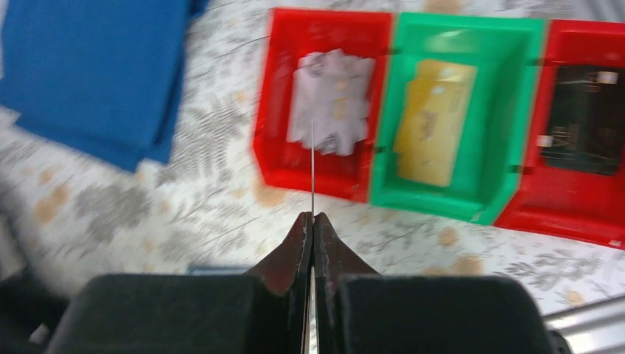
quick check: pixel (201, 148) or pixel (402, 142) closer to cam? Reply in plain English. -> Comparing how far pixel (201, 148) and pixel (402, 142) are from the camera, the nearer is pixel (402, 142).
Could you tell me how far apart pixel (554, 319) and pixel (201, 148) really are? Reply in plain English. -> The real-world distance between pixel (554, 319) and pixel (201, 148) is approximately 44.7 cm.
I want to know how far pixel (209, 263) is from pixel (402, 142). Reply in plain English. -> Pixel (209, 263) and pixel (402, 142) sit about 28.5 cm from each other.
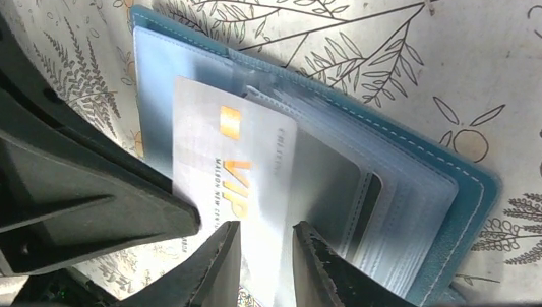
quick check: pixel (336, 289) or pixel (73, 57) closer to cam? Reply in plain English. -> Comparing how far pixel (336, 289) and pixel (73, 57) are from the camera, the nearer is pixel (336, 289).
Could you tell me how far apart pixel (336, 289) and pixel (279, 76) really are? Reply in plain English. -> The real-world distance between pixel (336, 289) and pixel (279, 76) is approximately 8.1 cm.
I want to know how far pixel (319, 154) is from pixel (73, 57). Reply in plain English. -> Pixel (319, 154) and pixel (73, 57) sit about 20.9 cm from each other.
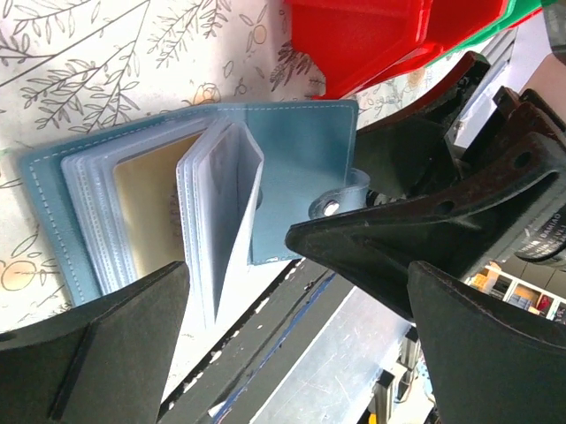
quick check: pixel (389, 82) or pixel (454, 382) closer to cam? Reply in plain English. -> Comparing how far pixel (389, 82) and pixel (454, 382) are from the camera, the nearer is pixel (454, 382).
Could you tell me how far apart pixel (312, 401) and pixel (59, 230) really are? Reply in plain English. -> The real-world distance between pixel (312, 401) and pixel (59, 230) is approximately 41.1 cm.
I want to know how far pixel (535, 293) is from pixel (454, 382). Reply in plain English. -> Pixel (535, 293) and pixel (454, 382) sit about 448.3 cm from each other.
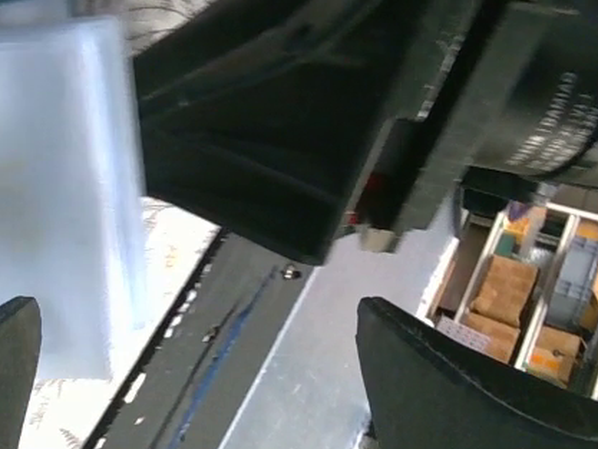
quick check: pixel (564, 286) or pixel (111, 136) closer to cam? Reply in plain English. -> Comparing how far pixel (564, 286) and pixel (111, 136) are from the camera, the nearer is pixel (111, 136).
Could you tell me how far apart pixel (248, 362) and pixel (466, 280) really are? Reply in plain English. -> The real-world distance between pixel (248, 362) and pixel (466, 280) is approximately 382.5 cm.
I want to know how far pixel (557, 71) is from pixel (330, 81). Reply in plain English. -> Pixel (557, 71) and pixel (330, 81) sit about 5.3 cm from each other.
